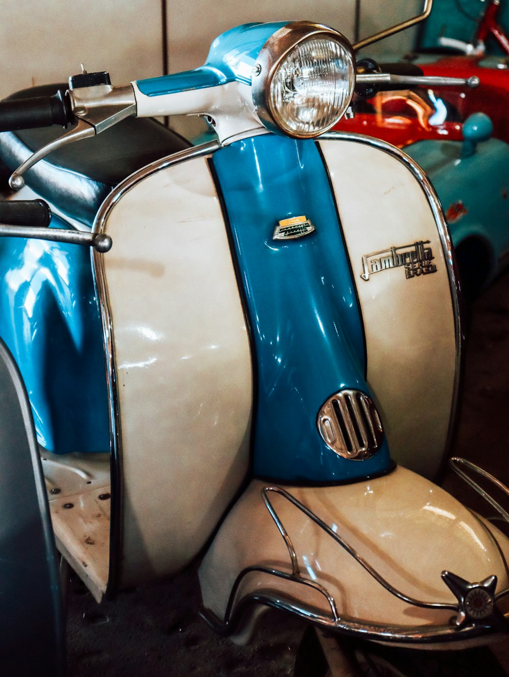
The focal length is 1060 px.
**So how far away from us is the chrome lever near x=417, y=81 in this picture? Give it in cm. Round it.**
Roughly 145 cm.

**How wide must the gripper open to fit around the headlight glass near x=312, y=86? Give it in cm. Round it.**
12 cm, roughly.

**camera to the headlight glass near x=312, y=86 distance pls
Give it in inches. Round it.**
Approximately 51 in.

